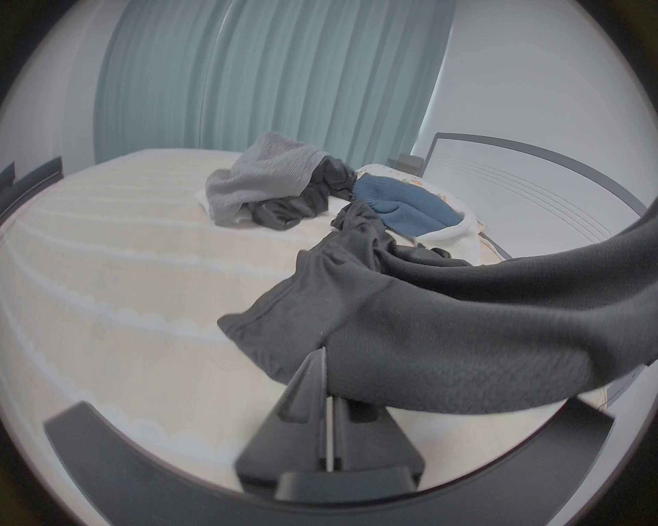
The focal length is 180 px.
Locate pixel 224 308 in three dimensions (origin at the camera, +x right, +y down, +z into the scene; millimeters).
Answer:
(-84, 37, 130)

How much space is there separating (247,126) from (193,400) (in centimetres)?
154.8

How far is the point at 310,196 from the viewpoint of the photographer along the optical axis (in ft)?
0.955

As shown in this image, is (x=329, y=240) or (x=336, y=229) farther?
(x=336, y=229)

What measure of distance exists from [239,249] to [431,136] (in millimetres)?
1451

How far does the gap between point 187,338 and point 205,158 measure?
0.855m

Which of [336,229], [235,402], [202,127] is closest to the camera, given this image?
[235,402]

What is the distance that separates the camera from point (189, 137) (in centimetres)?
99.8

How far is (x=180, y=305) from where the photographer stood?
0.384 ft

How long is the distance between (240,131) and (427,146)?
1.378m

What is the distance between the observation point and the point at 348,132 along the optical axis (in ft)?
3.743

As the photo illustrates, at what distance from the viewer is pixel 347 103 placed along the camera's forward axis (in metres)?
1.010

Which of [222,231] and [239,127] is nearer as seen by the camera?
[222,231]

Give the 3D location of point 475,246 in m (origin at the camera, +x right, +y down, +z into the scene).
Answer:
(0.260, -0.029, 0.259)

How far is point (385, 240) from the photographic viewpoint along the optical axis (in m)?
0.225

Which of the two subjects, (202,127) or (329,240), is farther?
(202,127)

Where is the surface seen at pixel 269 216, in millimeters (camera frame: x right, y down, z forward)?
(-82, -64, 237)

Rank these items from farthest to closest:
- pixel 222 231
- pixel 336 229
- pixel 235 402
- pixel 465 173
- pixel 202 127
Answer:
pixel 202 127, pixel 465 173, pixel 336 229, pixel 222 231, pixel 235 402

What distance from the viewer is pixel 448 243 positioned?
26.4cm

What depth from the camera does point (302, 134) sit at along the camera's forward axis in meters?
1.126

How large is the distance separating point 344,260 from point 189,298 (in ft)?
0.471

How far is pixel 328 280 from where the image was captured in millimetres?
155

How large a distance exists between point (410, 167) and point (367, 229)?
1217 mm
